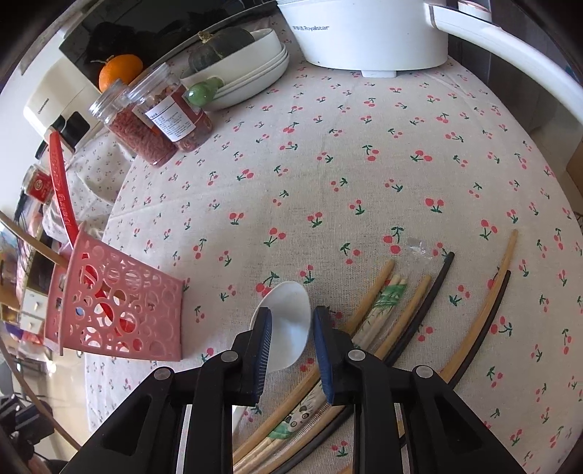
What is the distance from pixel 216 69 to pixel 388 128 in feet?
0.672

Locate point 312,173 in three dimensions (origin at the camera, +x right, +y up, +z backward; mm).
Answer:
(15, 65, -166)

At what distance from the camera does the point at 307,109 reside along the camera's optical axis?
0.199 metres

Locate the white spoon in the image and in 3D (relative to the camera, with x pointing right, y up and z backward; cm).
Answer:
(288, 321), at (-0.3, -3.7, -12.5)

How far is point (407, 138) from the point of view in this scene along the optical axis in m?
0.149

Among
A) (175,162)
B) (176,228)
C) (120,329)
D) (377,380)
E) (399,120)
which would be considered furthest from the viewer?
(175,162)

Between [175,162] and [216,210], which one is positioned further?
[175,162]

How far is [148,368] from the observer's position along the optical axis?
0.503ft

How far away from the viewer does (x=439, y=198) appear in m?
0.125

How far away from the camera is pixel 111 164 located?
1.241ft

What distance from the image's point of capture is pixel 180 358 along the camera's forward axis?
0.144 m

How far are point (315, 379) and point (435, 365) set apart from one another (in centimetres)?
6.8

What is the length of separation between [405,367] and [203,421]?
0.332 feet

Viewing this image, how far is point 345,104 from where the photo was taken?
7.30 inches

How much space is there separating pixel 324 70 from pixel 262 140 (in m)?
0.155

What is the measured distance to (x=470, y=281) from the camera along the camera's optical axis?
101 mm

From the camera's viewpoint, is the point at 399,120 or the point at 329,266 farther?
the point at 399,120

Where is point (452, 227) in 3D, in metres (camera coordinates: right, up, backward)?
(0.101, 0.019, -0.116)
